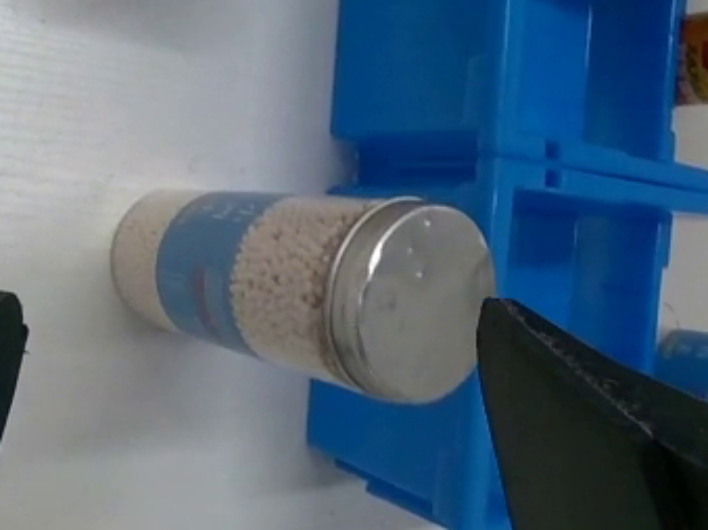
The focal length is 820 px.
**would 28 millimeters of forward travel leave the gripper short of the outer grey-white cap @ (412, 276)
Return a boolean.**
true

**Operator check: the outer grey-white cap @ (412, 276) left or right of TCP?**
right

